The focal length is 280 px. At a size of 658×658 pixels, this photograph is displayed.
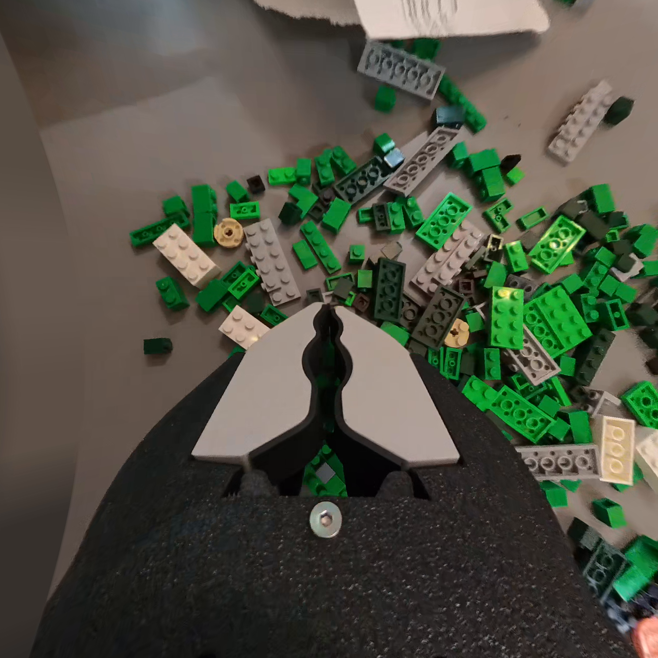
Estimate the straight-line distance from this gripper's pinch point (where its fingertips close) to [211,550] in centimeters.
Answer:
11.0

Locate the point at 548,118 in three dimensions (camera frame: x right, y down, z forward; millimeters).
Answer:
(133, -127, 167)

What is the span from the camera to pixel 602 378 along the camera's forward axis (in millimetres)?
154

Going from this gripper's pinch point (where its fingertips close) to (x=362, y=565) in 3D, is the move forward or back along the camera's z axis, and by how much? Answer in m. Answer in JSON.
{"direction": "back", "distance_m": 0.099}

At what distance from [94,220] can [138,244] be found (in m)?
0.033

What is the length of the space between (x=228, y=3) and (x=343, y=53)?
7.8 cm

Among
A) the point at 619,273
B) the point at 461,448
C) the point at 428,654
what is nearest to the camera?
the point at 428,654

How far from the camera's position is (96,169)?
16.0 centimetres

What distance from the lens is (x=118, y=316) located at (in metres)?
0.153

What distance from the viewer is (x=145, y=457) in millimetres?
63

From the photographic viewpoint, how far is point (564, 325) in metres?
0.148

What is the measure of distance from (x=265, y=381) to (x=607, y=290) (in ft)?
0.612

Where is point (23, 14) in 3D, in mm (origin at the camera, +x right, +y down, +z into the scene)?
(-184, -190, 167)

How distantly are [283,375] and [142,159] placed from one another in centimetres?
16.5

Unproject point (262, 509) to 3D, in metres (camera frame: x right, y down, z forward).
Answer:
(-0.012, 0.033, 0.051)

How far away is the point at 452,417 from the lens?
0.073 m

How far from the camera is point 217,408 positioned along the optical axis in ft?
0.246

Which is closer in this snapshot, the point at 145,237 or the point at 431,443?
the point at 431,443

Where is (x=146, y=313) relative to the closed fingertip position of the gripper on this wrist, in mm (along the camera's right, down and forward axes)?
(-101, 1, 10)

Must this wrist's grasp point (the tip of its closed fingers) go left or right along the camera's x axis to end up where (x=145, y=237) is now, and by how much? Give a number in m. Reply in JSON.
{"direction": "left", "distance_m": 0.102}

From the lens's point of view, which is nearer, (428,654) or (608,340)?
(428,654)

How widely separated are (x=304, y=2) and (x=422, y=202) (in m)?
0.132

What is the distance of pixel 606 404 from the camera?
152 mm

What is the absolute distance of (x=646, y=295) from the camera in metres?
0.156

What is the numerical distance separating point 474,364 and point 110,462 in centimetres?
20.0

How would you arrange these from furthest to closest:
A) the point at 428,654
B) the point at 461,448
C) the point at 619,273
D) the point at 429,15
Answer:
the point at 619,273, the point at 429,15, the point at 461,448, the point at 428,654
